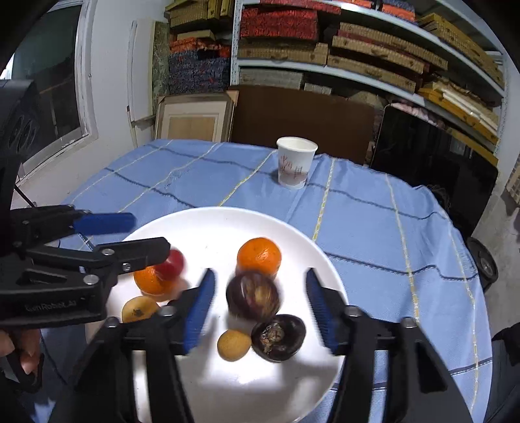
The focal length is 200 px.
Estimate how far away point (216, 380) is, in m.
0.127
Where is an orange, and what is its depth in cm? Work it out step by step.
Position in the image: (259, 256)
Endpoints: (238, 251), (281, 260)
Size in pixels = √((281 - 238)² + (260 - 251)²) = 44 px
Physical size ≈ 4.4 cm
Distance from the camera = focal length × physical size / size in pixels = 200 × 4.4 / 44 = 20.0 cm
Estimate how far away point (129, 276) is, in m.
0.186
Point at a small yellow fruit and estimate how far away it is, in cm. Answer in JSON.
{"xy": [234, 345], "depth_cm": 13.6}
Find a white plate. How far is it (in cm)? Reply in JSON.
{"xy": [201, 234], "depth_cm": 24.5}
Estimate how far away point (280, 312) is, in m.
0.184
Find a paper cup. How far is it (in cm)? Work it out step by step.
Position in the image: (295, 162)
Endpoints: (277, 157), (310, 168)
Size in pixels = √((310 - 277)² + (168 - 157)²) = 35 px
Physical size ≈ 6.2 cm
Distance from the camera = focal length × physical size / size in pixels = 200 × 6.2 / 35 = 35.4 cm
